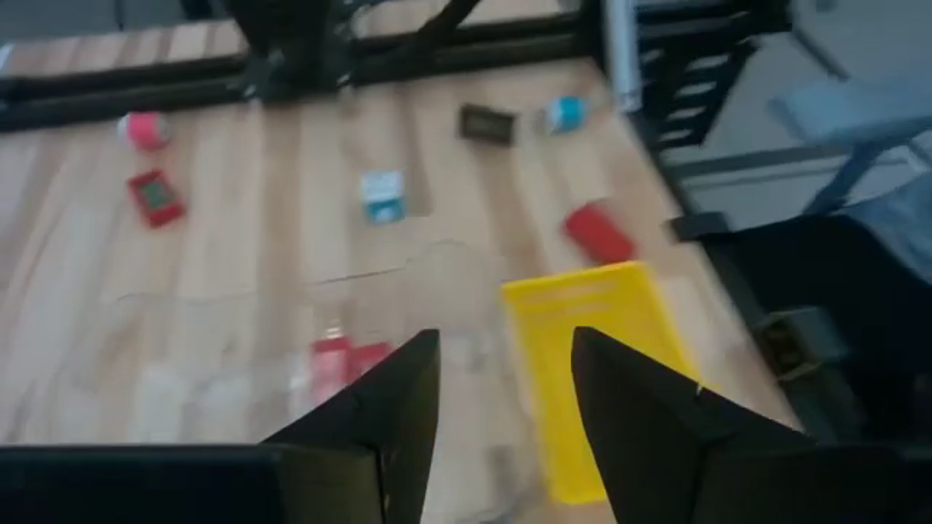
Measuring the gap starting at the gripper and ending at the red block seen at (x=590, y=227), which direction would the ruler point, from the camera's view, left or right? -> right
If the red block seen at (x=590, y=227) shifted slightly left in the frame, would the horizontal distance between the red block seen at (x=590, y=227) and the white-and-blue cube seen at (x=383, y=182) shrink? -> yes
